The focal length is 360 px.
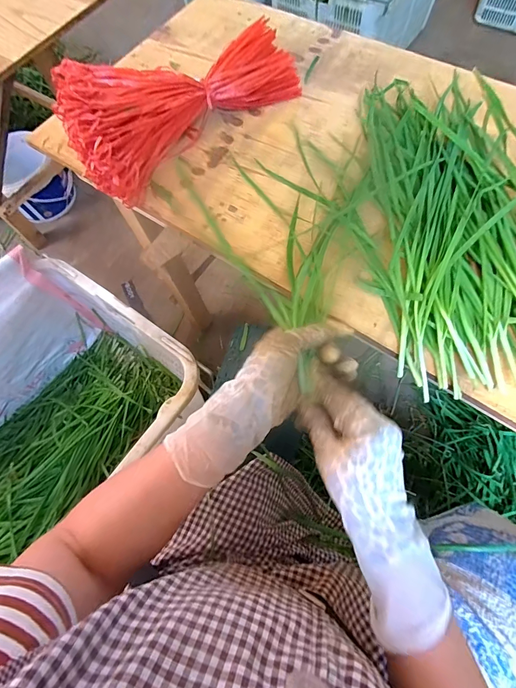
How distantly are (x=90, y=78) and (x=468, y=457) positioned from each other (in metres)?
1.034

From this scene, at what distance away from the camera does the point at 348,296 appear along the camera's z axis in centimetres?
39.9

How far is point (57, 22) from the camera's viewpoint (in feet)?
2.177

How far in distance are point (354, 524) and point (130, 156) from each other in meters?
0.480

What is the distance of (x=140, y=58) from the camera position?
59.3cm

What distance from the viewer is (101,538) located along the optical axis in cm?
29.8

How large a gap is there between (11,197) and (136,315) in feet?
2.370

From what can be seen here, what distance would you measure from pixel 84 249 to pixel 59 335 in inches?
17.93

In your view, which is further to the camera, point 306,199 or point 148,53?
point 148,53

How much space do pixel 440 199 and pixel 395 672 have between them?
447mm

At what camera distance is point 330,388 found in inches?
12.42

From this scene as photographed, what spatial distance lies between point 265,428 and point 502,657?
0.404 m

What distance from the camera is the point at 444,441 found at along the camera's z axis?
89.7cm

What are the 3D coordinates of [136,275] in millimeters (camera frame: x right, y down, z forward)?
(-405, -228, 1190)

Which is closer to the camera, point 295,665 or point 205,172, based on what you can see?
point 295,665

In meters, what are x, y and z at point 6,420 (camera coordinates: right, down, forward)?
(-0.637, 0.195, 0.902)

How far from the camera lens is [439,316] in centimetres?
35.8

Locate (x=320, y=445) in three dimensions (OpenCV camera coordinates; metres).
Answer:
(0.053, 0.086, 0.303)

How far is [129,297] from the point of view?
44.83 inches

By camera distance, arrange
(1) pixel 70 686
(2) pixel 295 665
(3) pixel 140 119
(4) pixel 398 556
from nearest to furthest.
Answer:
(1) pixel 70 686 → (2) pixel 295 665 → (4) pixel 398 556 → (3) pixel 140 119

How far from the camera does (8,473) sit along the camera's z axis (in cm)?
75.5

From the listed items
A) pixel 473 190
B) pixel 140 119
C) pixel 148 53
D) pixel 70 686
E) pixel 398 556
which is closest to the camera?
pixel 70 686
